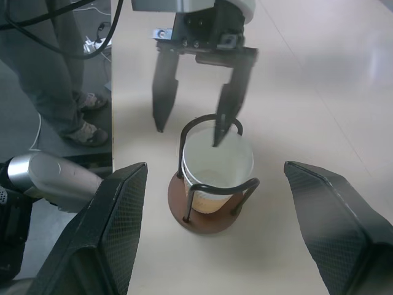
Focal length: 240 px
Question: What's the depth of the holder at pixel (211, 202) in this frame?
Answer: Around 10.0 inches

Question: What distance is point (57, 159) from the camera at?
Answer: Around 18.3 inches

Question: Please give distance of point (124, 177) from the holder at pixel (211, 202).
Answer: Around 7.2 inches

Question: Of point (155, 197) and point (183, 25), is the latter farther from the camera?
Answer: No

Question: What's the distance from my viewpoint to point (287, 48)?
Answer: Around 20.6 inches

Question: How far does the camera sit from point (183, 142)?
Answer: Around 10.1 inches

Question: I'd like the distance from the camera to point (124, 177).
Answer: Around 3.2 inches

